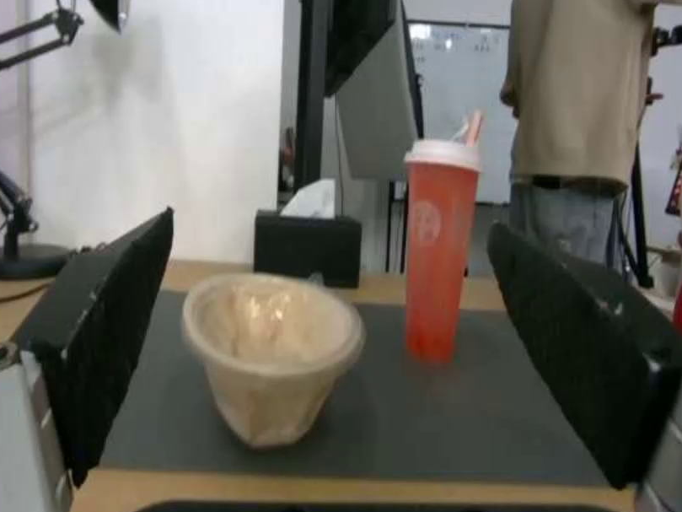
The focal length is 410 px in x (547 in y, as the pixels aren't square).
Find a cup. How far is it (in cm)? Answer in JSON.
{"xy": [443, 168], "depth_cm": 43.7}
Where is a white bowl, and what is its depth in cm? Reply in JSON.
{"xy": [274, 341], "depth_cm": 41.8}
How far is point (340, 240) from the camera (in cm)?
74.3
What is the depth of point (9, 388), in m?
0.068
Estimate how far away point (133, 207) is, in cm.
88.1
